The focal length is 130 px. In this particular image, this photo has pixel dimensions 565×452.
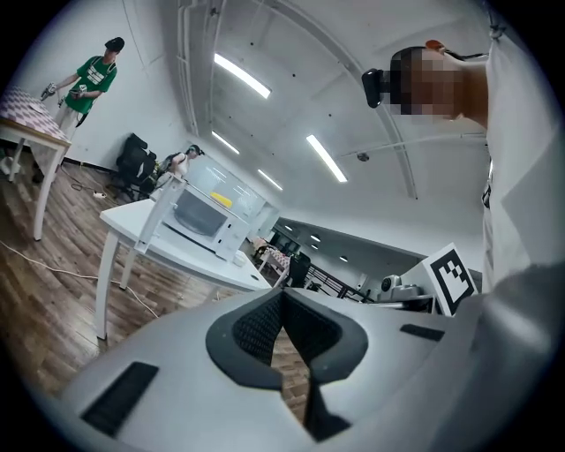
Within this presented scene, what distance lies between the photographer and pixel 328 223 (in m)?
3.98

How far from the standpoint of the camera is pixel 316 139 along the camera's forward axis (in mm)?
2035

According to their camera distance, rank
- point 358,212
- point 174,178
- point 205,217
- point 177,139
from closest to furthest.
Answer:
point 174,178
point 205,217
point 358,212
point 177,139

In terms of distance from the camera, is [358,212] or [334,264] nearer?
[358,212]

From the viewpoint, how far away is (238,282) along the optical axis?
594mm

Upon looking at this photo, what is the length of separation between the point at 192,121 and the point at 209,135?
1.42 meters

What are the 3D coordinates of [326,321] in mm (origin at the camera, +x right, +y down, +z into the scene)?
(25, 55, 63)

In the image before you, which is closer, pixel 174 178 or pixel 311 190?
pixel 174 178

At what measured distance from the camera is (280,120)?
315.2 cm

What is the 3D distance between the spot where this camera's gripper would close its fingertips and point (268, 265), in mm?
4623

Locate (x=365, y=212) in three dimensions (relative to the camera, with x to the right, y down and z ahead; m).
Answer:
(2.230, -0.295, 3.167)

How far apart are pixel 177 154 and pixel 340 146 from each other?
3329mm

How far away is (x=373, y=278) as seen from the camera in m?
4.29

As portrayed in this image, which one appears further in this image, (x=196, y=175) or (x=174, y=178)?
(x=196, y=175)

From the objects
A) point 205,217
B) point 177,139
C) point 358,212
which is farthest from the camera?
point 177,139

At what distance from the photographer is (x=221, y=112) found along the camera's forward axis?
155.08 inches

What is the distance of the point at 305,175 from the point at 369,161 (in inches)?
105.21

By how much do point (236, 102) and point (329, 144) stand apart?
123.79 inches

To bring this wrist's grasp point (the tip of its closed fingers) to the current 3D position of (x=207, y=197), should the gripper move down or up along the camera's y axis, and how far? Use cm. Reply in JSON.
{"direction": "up", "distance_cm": 19.2}

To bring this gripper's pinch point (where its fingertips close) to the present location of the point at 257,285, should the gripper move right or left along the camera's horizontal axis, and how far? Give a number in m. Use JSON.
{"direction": "left", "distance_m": 0.139}

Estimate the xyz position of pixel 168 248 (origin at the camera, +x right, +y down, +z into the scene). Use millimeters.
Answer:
(-439, 97, 423)

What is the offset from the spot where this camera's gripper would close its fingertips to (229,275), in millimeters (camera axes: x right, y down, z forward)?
(-252, 193, 468)

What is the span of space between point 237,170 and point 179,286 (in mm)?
5342

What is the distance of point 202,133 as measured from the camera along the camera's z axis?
463.1 cm

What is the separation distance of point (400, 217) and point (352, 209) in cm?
130.4

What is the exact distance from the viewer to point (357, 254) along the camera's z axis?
4892 mm

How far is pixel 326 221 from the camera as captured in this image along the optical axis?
13.461ft
